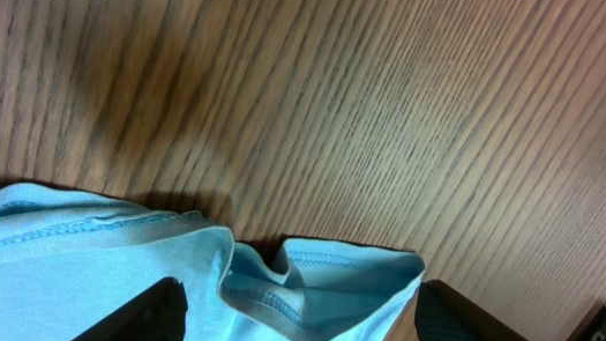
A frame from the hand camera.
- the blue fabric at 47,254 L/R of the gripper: left
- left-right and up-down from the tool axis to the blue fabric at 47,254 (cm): left by 10.4; down by 2.7
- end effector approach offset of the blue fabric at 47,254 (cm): 5.0
